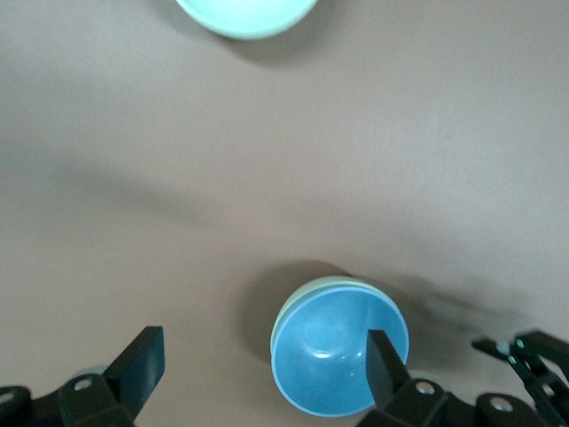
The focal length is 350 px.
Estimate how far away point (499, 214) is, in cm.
37.2
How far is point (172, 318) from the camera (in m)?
0.379
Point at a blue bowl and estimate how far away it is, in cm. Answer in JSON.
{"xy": [324, 320], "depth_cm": 37.5}
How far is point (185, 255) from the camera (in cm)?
36.2
